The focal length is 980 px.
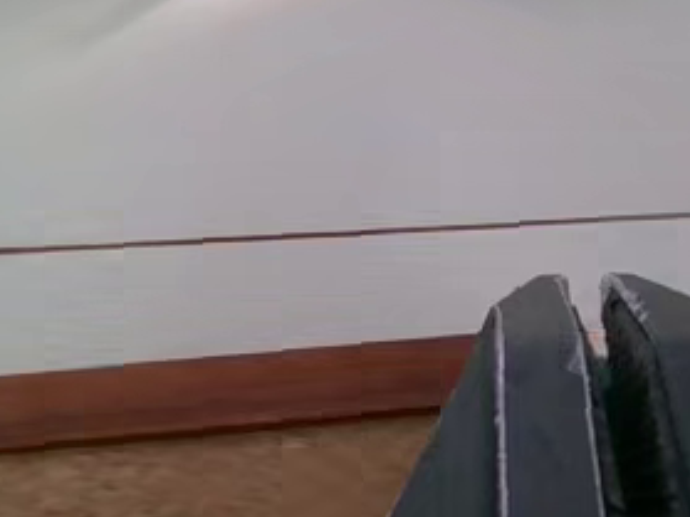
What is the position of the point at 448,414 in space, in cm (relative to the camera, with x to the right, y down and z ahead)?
(0.8, 1.2, 7.5)

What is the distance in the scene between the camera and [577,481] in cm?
6.5

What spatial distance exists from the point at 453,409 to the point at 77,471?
12.8 cm

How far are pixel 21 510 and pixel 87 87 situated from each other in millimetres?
167

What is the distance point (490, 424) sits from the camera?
7.1cm

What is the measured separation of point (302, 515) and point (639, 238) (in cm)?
10.6

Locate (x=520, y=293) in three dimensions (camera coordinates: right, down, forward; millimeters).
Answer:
(16, 3, 87)

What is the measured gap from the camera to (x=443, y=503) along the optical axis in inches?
2.64

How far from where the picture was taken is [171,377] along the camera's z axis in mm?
197

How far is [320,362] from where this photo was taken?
19.4 centimetres

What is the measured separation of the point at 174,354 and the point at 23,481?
0.141 feet

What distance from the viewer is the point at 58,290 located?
23.9 centimetres

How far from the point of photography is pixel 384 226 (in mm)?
241

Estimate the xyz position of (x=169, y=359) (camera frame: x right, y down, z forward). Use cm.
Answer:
(-3.5, 2.0, 20.1)

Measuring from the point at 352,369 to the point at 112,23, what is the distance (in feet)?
0.67

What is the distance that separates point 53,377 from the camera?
202 millimetres

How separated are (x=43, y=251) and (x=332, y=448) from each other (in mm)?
109

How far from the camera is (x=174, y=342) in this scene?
0.22 meters
